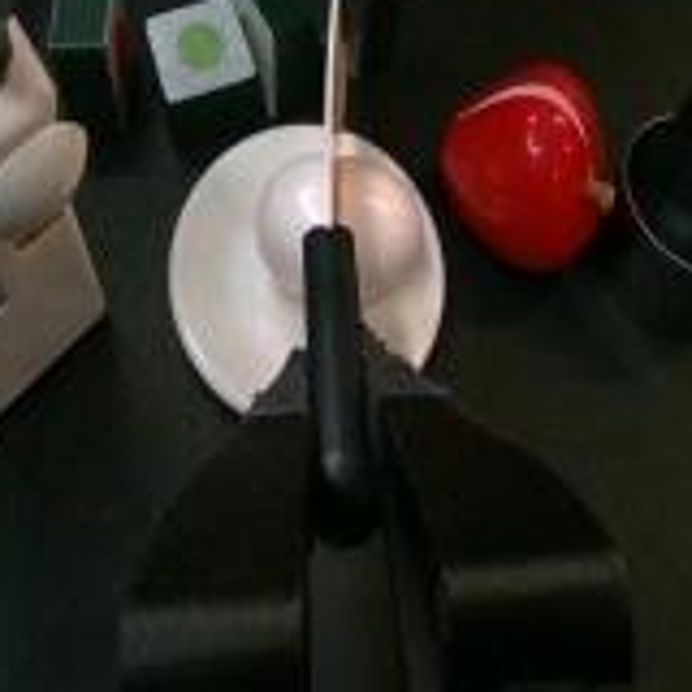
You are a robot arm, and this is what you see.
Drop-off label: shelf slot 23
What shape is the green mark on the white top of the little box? round
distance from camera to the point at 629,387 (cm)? About 27.2 centimetres.
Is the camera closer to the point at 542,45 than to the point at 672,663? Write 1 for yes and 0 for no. 0
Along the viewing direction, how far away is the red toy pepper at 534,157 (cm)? About 25.3 centimetres.
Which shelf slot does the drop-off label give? slot 23
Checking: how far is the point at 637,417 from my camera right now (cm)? About 26.8 centimetres.
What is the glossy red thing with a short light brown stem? a toy fruit or vegetable
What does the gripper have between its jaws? It is holding a knife by its black handle.
